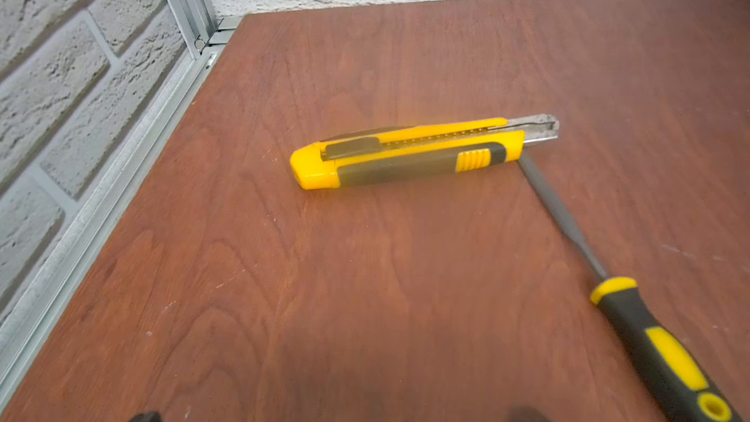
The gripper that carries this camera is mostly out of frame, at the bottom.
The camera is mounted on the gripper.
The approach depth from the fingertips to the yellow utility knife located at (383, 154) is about 14.6 cm.
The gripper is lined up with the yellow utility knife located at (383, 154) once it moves 2.7 cm to the right and 1.8 cm up.
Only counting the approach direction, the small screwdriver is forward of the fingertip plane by 1.6 cm.
